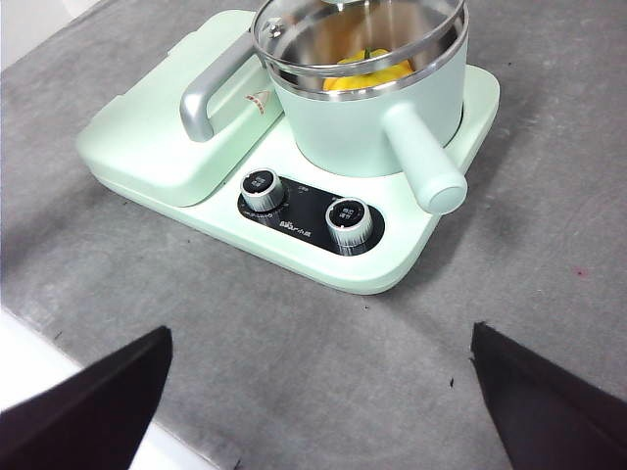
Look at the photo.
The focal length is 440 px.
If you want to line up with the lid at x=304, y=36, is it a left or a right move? Left
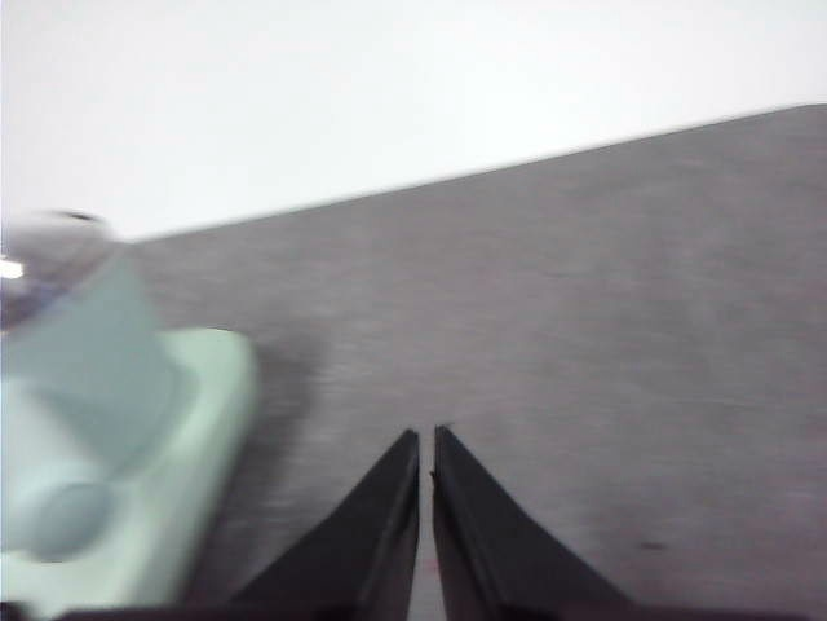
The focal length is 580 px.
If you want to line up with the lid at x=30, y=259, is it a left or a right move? Left
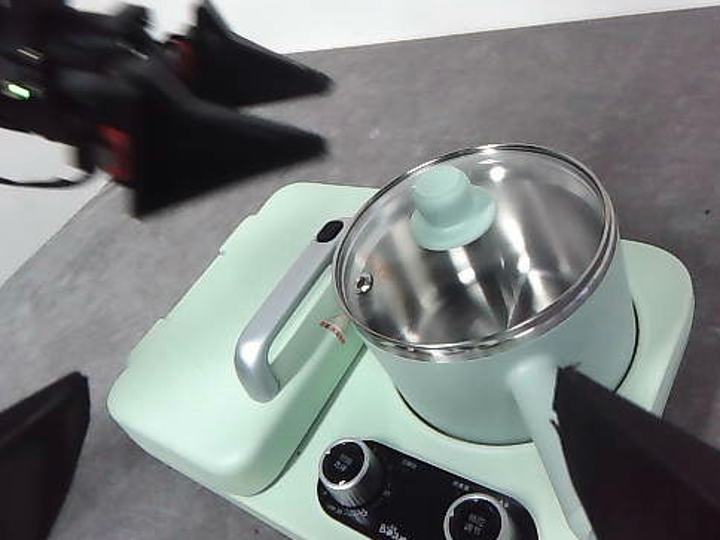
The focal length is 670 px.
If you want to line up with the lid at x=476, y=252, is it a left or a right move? Right
